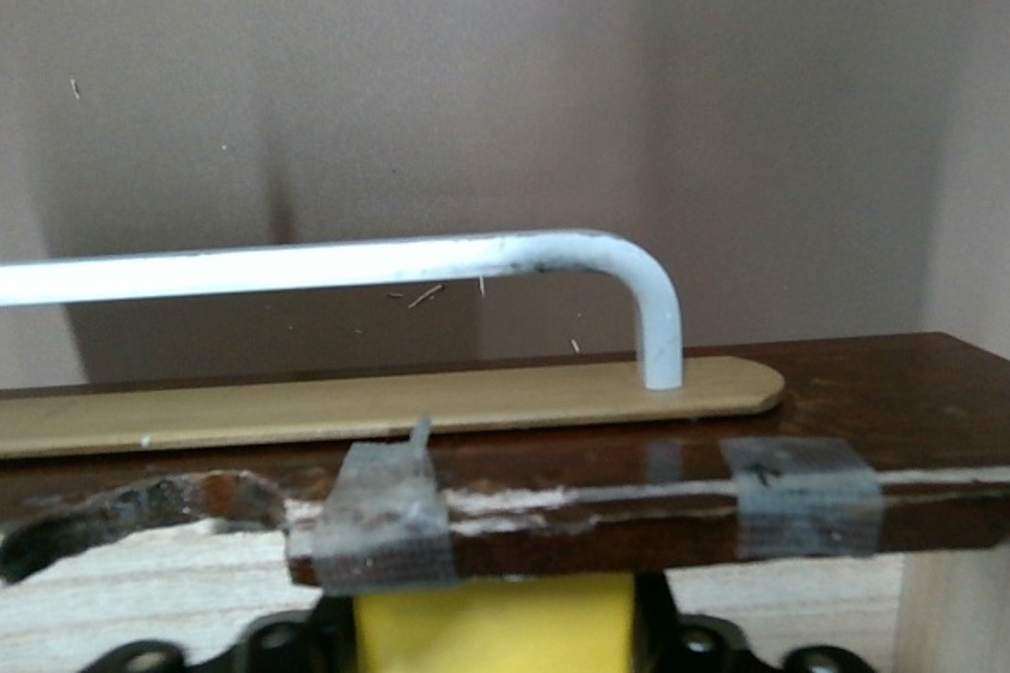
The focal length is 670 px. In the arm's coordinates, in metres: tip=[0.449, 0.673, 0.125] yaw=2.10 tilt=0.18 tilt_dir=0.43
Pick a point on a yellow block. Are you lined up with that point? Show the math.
Yellow block: at (494, 666)
Going straight down, the gripper lands at: (511, 579)
Offset right in the picture ~ 0.000 m
Offset up in the picture ~ 0.009 m (measured in the arm's xy plane; from this camera angle, the point appears below the landing spot)
Picture right, in the arm's axes = (cos(yaw), sin(yaw)) = (cos(2.10), sin(2.10)) = (-0.505, 0.863)
Picture up, in the arm's axes = (-sin(yaw), cos(yaw)) = (-0.863, -0.505)
Move = offset right * picture right + offset up * picture up = 0.000 * (-0.505, 0.863) + 0.009 * (-0.863, -0.505) = (-0.008, -0.005) m
Target = tip + move = (0.449, 0.673) + (-0.008, -0.005) = (0.441, 0.668) m
Length of the move = sqrt((-0.008)**2 + (-0.005)**2) = 0.009 m
Lined up (within 0.02 m)? 0.009 < 0.02, so yes
